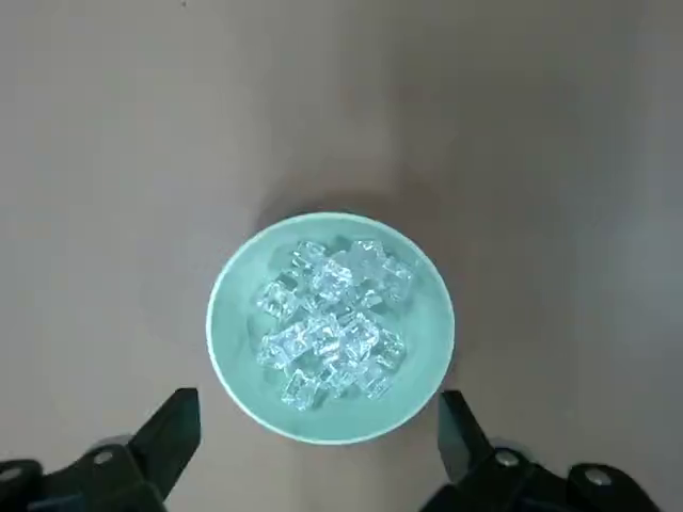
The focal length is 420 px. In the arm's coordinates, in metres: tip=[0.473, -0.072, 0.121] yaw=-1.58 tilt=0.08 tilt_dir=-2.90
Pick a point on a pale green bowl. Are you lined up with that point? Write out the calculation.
Pale green bowl: pixel (345, 421)
Where the gripper would land: (329, 311)
Error right in the picture ≈ 0.010 m
Error up in the picture ≈ -0.067 m
Picture right, in the arm's axes = (cos(yaw), sin(yaw)) = (cos(-1.58), sin(-1.58)) = (-0.009, -1.000)
Picture up, in the arm's axes = (-sin(yaw), cos(yaw)) = (1.000, -0.009)
Move = error right · picture right + error up · picture up = 0.010 · (-0.009, -1.000) + (-0.067) · (1.000, -0.009) = (-0.067, -0.009) m
Goal = tip + move = (0.473, -0.072) + (-0.067, -0.009) = (0.406, -0.081) m
Distance to move = √((-0.067)² + (-0.009)²) = 0.068 m
Lined up (within 0.02 m)? 0.068 ≥ 0.02, so no
